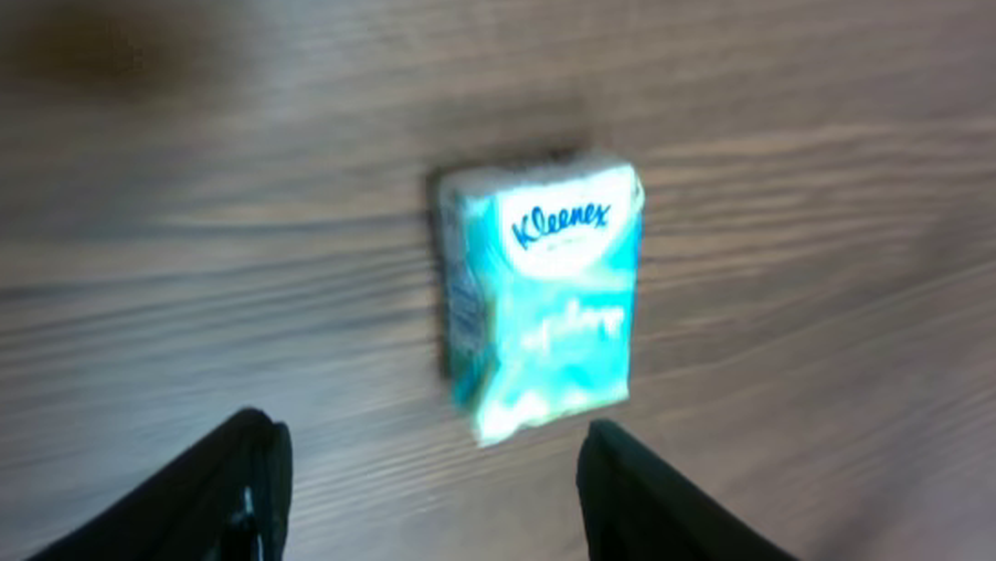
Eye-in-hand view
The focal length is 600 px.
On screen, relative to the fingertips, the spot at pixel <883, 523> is lower.
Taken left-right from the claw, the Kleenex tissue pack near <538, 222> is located 2.9 cm right.
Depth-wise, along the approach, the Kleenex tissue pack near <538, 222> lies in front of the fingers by 6.6 cm.
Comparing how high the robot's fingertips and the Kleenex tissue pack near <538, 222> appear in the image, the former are lower.
